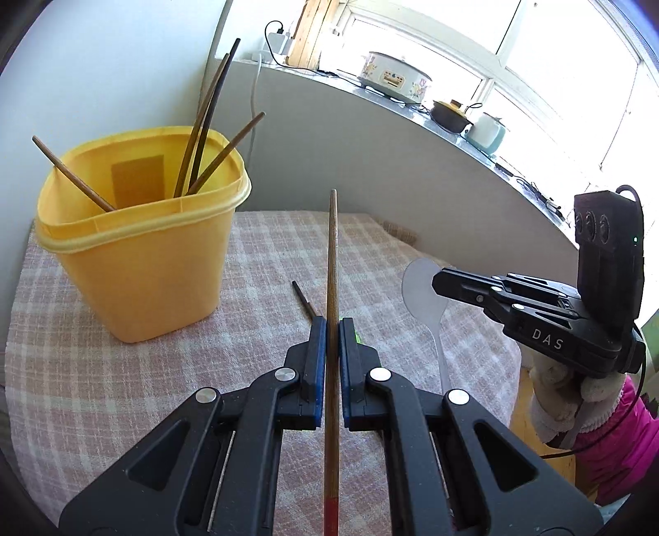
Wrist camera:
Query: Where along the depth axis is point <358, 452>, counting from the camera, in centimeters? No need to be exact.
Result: 17 cm
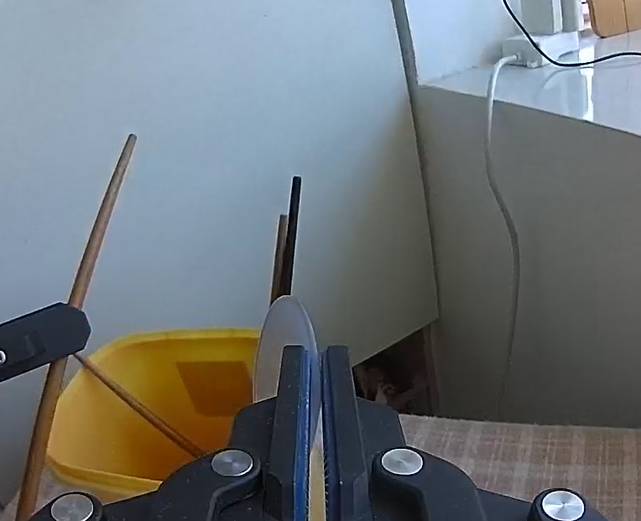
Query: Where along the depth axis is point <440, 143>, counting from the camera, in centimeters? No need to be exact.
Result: 53 cm
